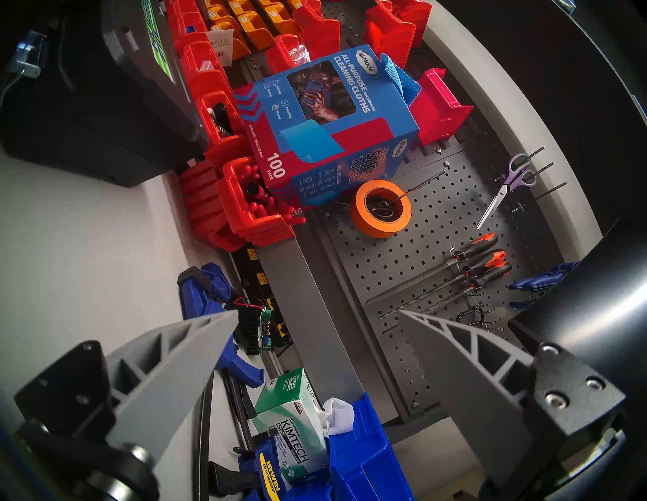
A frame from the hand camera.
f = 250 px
Of pixel (108, 163) and pixel (472, 323), the more remote from the camera is pixel (472, 323).
Of pixel (434, 92) and pixel (277, 325), the more remote from the camera is pixel (277, 325).
Of pixel (267, 167) and pixel (481, 260), the more remote from the camera is pixel (481, 260).
The actual distance between pixel (277, 325) and pixel (472, 323) is close to 411 millimetres.
Between pixel (434, 92) and pixel (108, 163), the distance is 523 millimetres.
Pixel (562, 230) appears at a camera distance of 616 millimetres.
